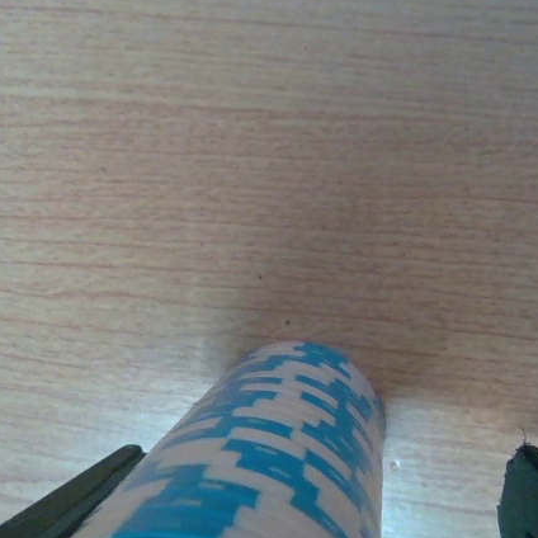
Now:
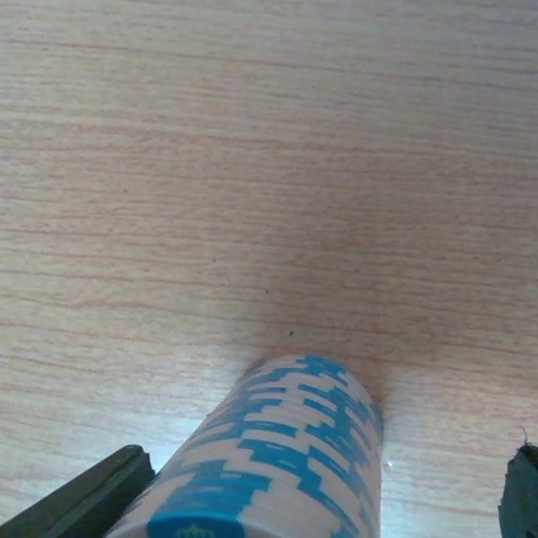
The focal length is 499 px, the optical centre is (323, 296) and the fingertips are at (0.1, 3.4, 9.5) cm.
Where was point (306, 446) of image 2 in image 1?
[302, 450]
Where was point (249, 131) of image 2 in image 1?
[236, 100]
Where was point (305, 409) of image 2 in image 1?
[302, 404]
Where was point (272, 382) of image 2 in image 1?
[266, 371]
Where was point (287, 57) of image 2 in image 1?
[276, 15]
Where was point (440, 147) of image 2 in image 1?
[449, 112]
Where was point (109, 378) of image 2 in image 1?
[93, 374]
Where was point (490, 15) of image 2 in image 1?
out of view
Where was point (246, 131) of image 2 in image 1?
[233, 100]
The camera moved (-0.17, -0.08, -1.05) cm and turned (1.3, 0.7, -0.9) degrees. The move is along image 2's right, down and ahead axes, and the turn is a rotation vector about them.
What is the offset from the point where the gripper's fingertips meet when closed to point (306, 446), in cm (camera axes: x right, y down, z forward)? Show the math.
In image 1: (302, 450)
Lens distortion: small
Without the rotation = (302, 450) rotated by (-1.3, -0.7, 0.9) degrees = (293, 462)
Disparity in y = 462 - 446 = 16 px
Pixels from centre = 462 - 296 = 166 px
Depth = (focal length * move down - pixels from centre * move ahead) / disparity = (499 * (-0.08) - 166 * (-1.05)) / 16 = (-39.92 - (-174.3)) / 16 = 134.38 / 16 = 8.4 cm
Right of the camera = (x - centre x) * depth / focal length = (306 - 323) * 8.4 / 499 = -0.3 cm
Down from the camera = (y - centre y) * depth / focal length = (446 - 296) * 8.4 / 499 = 2.5 cm
From the fingertips = (right, down, depth) - fingertips = (-0.3, 2.5, 8.4) - (0.1, 3.4, 9.5) = (-0.4, -0.9, -1.1) cm
Would closing now pinch that exact spot? maybe
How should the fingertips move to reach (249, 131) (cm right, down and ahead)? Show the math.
In image 1: (236, 100)
Lens distortion: small
Without the rotation = (236, 100) rotated by (-1.3, -0.7, 0.9) degrees = (233, 111)
Disparity in y = 111 - 131 = -20 px
Pixels from centre = 111 - 296 = -185 px
Depth = (focal length * move down - pixels from centre * move ahead) / disparity = (499 * (-0.08) - (-185) * (-1.05)) / (-20) = (-39.92 - 194.25) / (-20) = -234.17 / (-20) = 11.7 cm
Right of the camera = (x - centre x) * depth / focal length = (249 - 323) * 11.7 / 499 = -1.7 cm
Down from the camera = (y - centre y) * depth / focal length = (131 - 296) * 11.7 / 499 = -3.9 cm
From the fingertips = (right, down, depth) - fingertips = (-1.7, -3.9, 11.7) - (0.1, 3.4, 9.5) = (-1.8, -7.3, 2.2) cm
Would closing now pinch that exact spot? no
